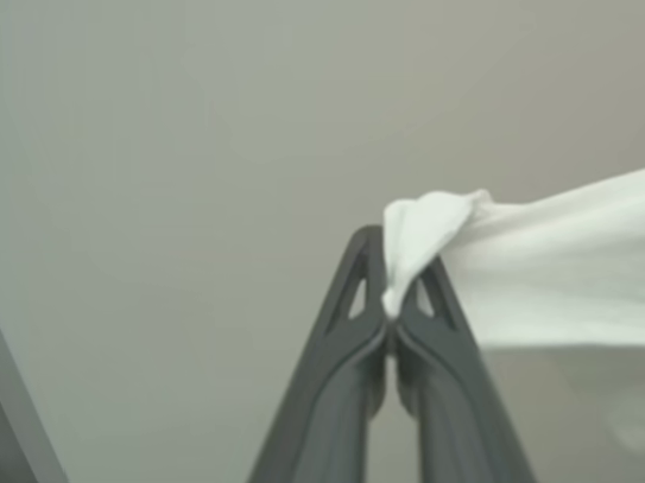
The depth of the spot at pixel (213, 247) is 45.1 centimetres.
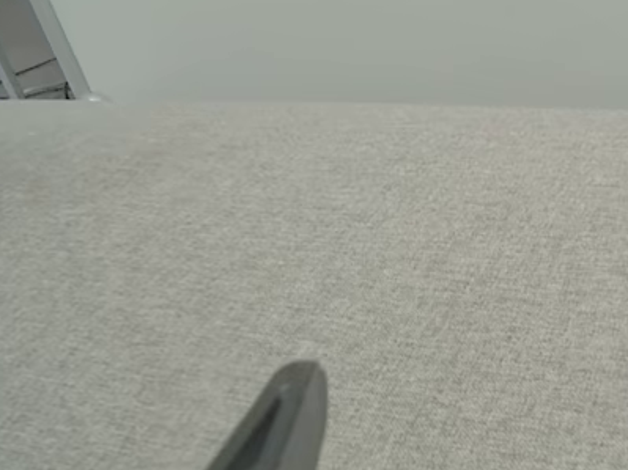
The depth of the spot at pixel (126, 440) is 21.2 centimetres.
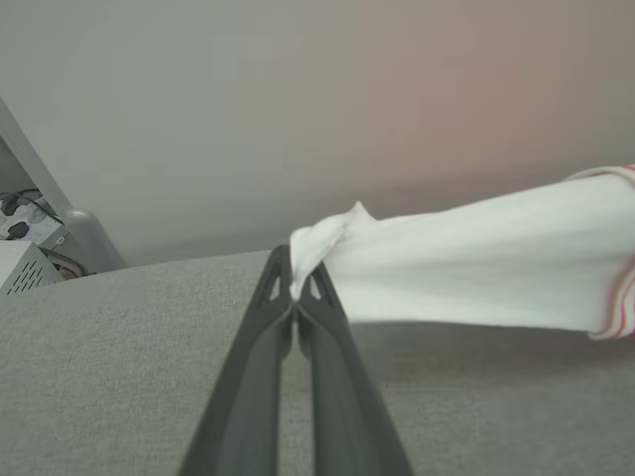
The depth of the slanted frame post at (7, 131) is 35.2 centimetres.
